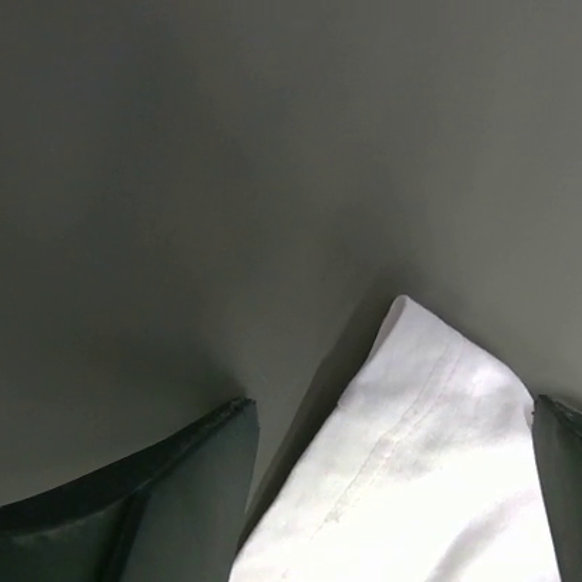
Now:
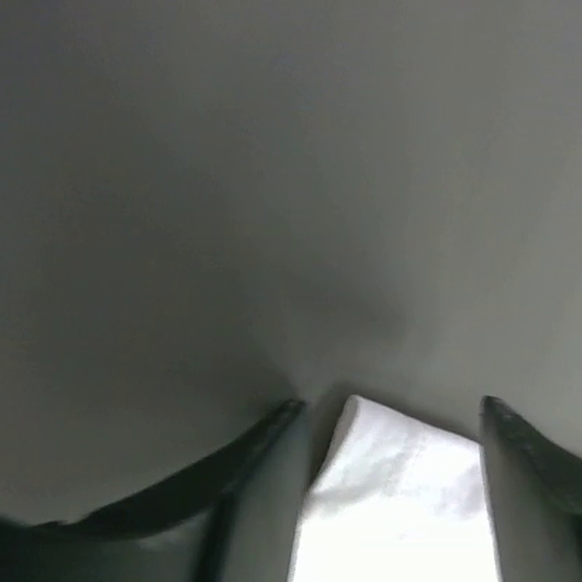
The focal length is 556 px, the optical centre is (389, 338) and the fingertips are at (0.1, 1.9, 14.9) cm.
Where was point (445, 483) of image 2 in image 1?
[479, 396]
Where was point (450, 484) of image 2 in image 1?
[484, 399]
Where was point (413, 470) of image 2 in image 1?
[452, 376]
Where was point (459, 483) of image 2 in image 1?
[491, 399]
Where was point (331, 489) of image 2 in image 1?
[372, 381]
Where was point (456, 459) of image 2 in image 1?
[491, 375]
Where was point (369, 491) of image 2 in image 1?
[409, 390]
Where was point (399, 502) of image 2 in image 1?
[436, 407]
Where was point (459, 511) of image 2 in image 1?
[490, 426]
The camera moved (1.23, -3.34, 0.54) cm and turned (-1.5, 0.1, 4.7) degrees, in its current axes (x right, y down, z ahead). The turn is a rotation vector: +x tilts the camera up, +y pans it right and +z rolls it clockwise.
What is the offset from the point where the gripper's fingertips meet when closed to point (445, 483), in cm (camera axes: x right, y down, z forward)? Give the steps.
In image 1: (479, 396)
Lens distortion: small
Without the rotation = (479, 396) rotated by (1.5, -0.1, -4.7) degrees = (482, 374)
Disparity in y = 374 - 483 = -109 px
Pixels from centre = 374 - 338 = 36 px
Depth = (focal length * move down - pixels from centre * move ahead) / disparity = (556 * (-3.34) - 36 * 0.54) / (-109) = (-1857.04 - 19.44) / (-109) = -1876.48 / (-109) = 17.2 cm
Right of the camera = (x - centre x) * depth / focal length = (445 - 389) * 17.2 / 556 = 1.7 cm
Down from the camera = (y - centre y) * depth / focal length = (483 - 338) * 17.2 / 556 = 4.5 cm
From the fingertips = (right, down, depth) - fingertips = (1.7, 4.5, 17.2) - (0.1, 1.9, 14.9) = (1.6, 2.6, 2.3) cm
Between the fingers? no
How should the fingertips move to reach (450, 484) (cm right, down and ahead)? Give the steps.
In image 1: (484, 399)
Lens distortion: small
Without the rotation = (484, 399) rotated by (1.5, -0.1, -4.7) degrees = (487, 376)
Disparity in y = 376 - 484 = -108 px
Pixels from centre = 376 - 338 = 38 px
Depth = (focal length * move down - pixels from centre * move ahead) / disparity = (556 * (-3.34) - 38 * 0.54) / (-108) = (-1857.04 - 20.52) / (-108) = -1877.56 / (-108) = 17.4 cm
Right of the camera = (x - centre x) * depth / focal length = (450 - 389) * 17.4 / 556 = 1.9 cm
Down from the camera = (y - centre y) * depth / focal length = (484 - 338) * 17.4 / 556 = 4.6 cm
From the fingertips = (right, down, depth) - fingertips = (1.9, 4.6, 17.4) - (0.1, 1.9, 14.9) = (1.8, 2.7, 2.5) cm
Between the fingers? no
